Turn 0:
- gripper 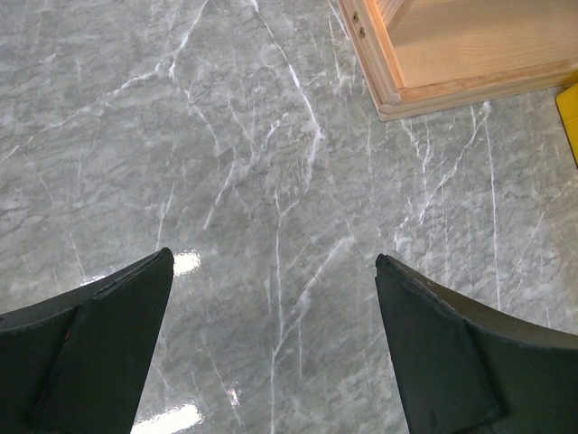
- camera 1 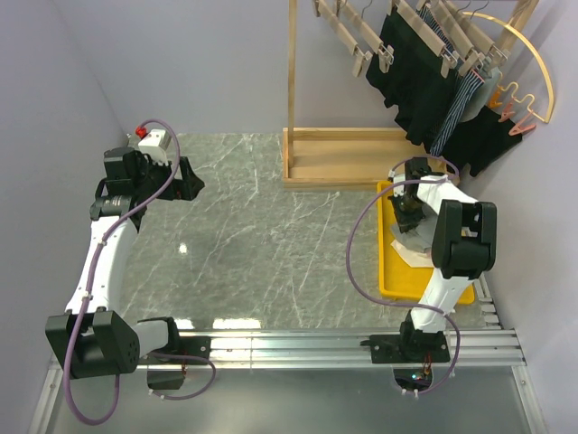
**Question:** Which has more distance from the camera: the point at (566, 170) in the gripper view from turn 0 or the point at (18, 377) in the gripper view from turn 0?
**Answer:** The point at (566, 170) in the gripper view from turn 0.

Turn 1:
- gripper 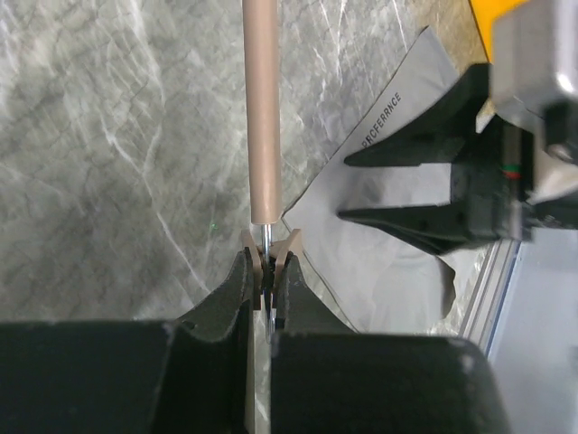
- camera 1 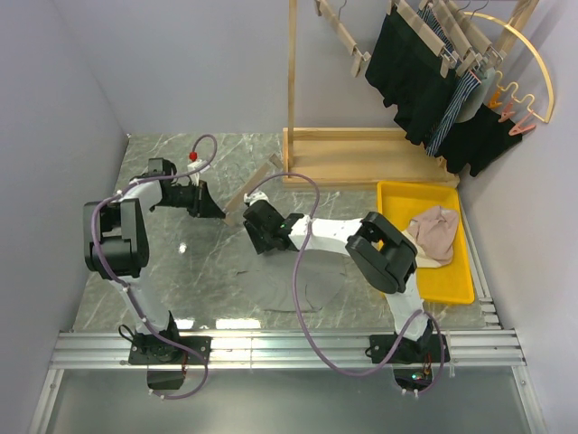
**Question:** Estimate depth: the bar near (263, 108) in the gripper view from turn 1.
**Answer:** 12.2 cm.

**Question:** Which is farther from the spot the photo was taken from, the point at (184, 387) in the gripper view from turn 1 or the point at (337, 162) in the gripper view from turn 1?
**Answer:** The point at (337, 162) in the gripper view from turn 1.

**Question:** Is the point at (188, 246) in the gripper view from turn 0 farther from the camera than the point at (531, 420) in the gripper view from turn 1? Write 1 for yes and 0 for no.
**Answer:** 0

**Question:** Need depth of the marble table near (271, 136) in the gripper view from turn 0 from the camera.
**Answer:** 41.1 cm.

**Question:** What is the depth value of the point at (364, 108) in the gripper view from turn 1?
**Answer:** 30.4 cm.

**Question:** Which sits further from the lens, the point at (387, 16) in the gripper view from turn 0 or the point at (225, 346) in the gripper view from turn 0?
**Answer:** The point at (387, 16) in the gripper view from turn 0.

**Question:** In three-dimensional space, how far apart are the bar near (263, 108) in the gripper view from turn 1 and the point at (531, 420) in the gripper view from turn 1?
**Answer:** 64.8 cm.

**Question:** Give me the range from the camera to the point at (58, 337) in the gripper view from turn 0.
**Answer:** 7.7 cm.

